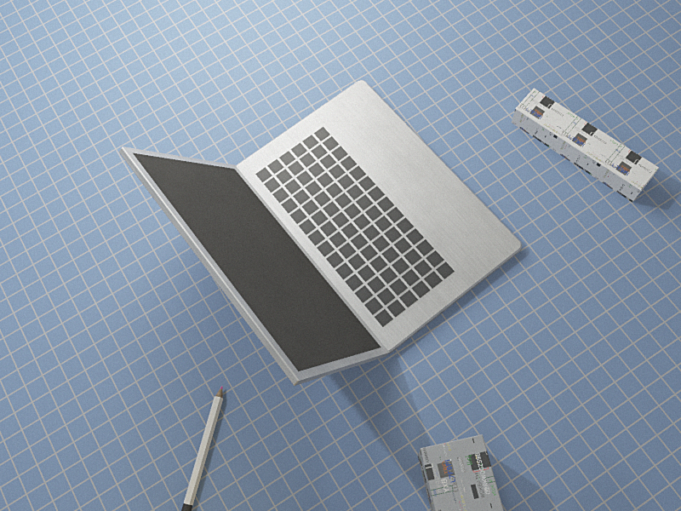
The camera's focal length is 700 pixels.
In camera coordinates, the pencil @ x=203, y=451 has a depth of 789mm.
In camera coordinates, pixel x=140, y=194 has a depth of 927mm.
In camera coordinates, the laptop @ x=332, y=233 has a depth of 875mm.
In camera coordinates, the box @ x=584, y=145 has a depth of 872mm.
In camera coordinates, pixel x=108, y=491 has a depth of 790mm.
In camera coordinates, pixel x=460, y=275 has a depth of 844mm.
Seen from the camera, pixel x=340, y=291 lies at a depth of 846mm.
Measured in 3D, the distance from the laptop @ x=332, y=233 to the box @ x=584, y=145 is 331mm.
